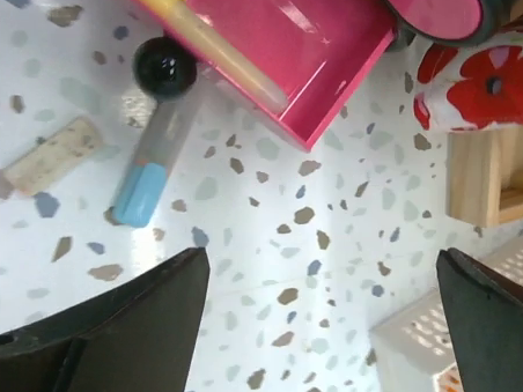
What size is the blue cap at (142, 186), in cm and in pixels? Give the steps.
True span ≈ 4.3 cm
Endpoints: (128, 224), (152, 163)
Apparent span = sqrt((152 - 128)^2 + (224 - 163)^2) = 66 px
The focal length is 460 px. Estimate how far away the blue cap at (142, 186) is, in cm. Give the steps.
Depth = focal length * true span / apparent span = 460 * 4.3 / 66 = 30.0 cm
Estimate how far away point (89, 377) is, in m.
0.08
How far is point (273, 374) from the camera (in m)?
0.40
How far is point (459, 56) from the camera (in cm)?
27.6
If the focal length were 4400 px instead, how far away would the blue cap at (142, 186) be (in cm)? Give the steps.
Depth = focal length * true span / apparent span = 4400 * 4.3 / 66 = 286.7 cm
